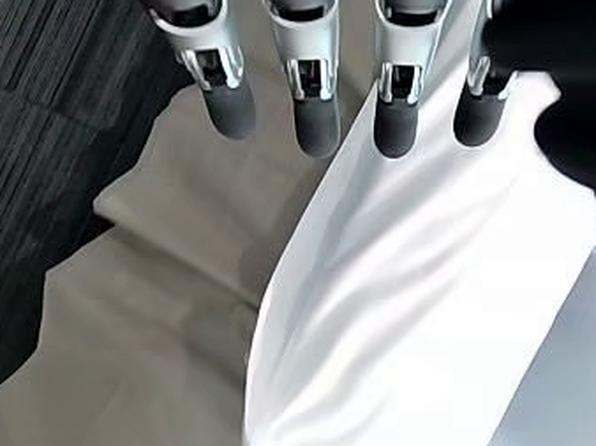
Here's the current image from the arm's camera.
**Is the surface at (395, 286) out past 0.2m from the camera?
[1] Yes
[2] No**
[1] Yes

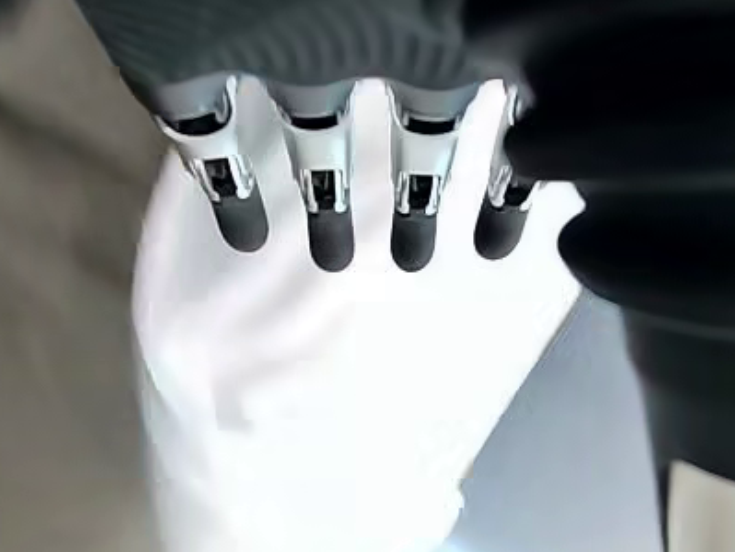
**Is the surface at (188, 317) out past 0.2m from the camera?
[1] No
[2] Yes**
[2] Yes

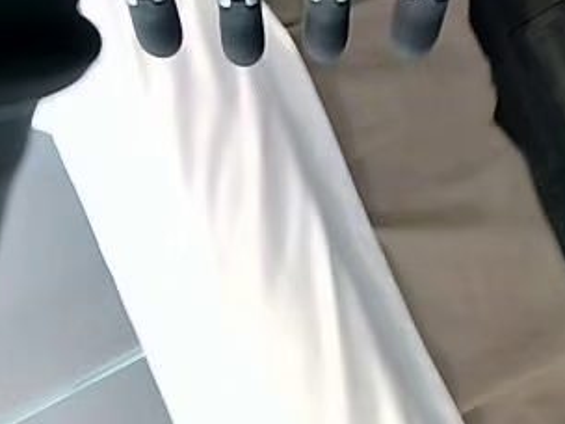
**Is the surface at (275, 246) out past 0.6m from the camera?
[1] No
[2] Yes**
[1] No

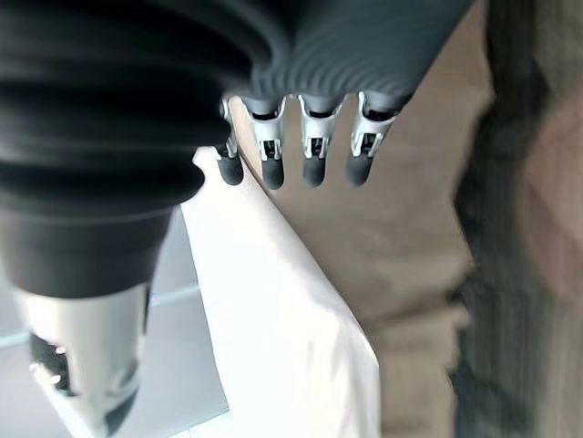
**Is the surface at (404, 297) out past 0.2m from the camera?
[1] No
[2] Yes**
[2] Yes

